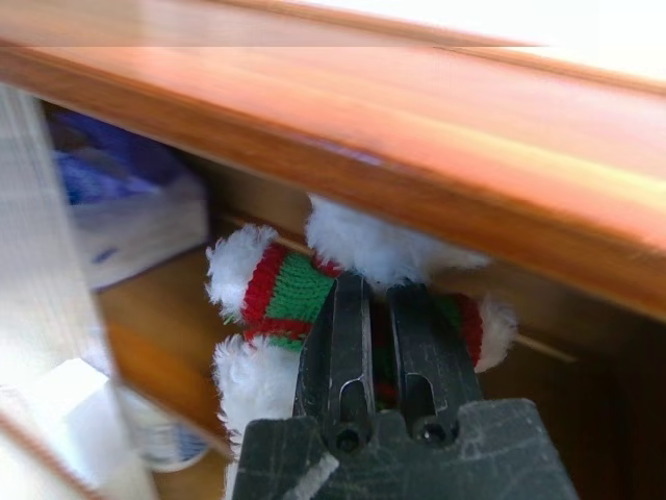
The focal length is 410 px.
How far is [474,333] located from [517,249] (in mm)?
39

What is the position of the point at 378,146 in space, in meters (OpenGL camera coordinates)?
(0.009, 0.019, -0.076)

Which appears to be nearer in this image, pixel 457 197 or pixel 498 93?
pixel 457 197

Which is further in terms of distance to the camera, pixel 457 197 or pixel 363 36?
pixel 363 36

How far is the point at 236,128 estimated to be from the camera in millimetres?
82

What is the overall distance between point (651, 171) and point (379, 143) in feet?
0.177

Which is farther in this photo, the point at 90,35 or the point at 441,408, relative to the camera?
the point at 90,35

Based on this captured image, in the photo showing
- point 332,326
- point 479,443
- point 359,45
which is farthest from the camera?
point 359,45

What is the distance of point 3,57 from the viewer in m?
0.100

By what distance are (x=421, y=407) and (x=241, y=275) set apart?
0.066m

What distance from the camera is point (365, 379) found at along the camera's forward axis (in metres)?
0.071

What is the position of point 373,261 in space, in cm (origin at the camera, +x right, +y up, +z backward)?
(1.0, -0.3, -10.2)

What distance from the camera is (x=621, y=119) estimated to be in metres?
0.101

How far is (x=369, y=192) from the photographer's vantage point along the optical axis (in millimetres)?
76

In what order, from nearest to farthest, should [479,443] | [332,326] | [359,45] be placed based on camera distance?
[479,443] → [332,326] → [359,45]

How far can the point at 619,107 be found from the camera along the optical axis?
10.7cm

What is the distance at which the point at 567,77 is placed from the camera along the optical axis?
0.125 m

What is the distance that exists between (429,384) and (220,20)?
5.31 inches

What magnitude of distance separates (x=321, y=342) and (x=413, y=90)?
0.066 m

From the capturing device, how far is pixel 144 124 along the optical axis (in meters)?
0.090

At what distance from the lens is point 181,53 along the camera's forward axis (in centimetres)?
10.6

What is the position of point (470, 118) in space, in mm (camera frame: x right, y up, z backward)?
(31, 30, -91)

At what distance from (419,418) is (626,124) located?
0.087m
